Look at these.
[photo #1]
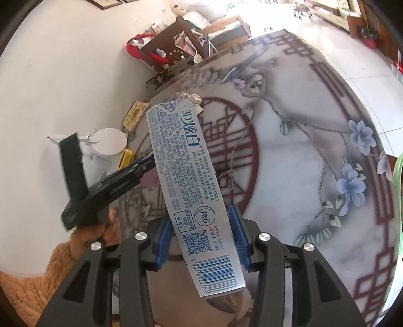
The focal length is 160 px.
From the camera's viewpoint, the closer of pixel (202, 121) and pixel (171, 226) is pixel (171, 226).
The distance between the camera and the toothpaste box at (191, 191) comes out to 4.0 inches.
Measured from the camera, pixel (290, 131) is 8.9 inches away.
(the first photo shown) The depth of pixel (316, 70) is 8.6 inches.
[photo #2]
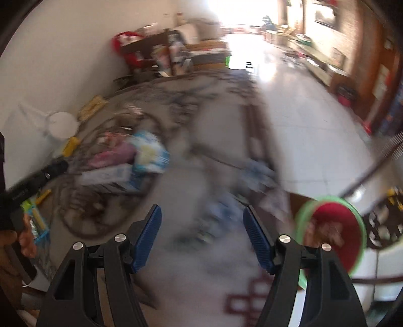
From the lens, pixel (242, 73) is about 19.6 inches away.
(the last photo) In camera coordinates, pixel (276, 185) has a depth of 10.2 inches.
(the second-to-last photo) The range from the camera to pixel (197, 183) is 4.1 inches.
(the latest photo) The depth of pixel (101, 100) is 24.6 inches.
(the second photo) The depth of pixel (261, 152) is 11.7 inches.
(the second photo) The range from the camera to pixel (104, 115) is 20.9 inches.
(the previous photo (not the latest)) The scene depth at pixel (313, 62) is 8.9 inches.
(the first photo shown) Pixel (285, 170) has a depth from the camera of 8.4 inches.
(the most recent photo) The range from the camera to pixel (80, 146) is 18.0 inches.
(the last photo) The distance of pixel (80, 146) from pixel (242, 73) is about 27.1 inches.
